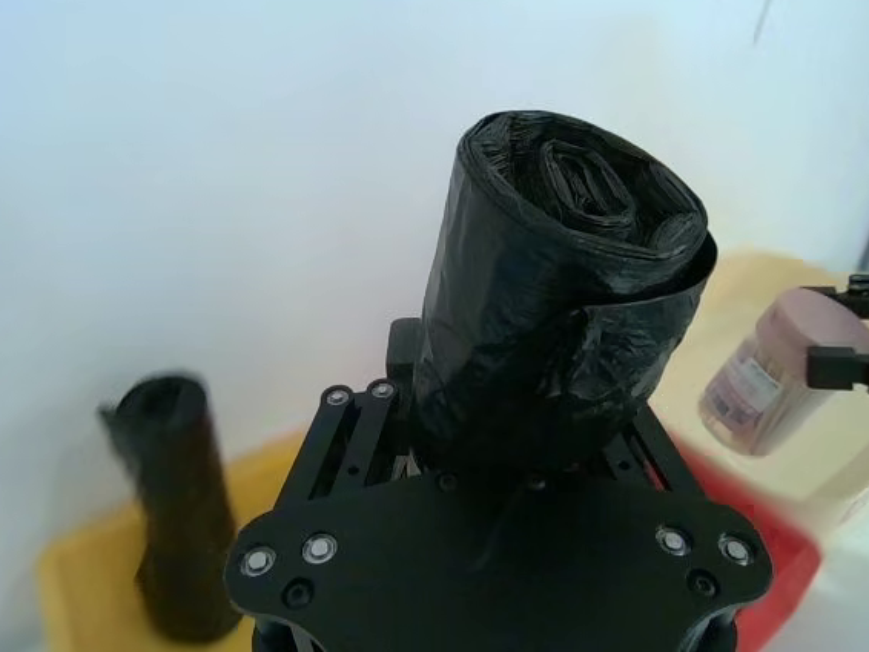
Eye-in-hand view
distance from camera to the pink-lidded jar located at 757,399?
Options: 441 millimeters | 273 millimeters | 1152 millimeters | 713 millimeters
273 millimeters
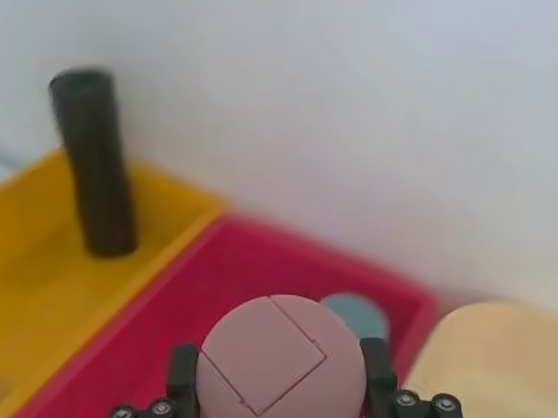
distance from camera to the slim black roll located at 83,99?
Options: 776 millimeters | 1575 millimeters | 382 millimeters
382 millimeters
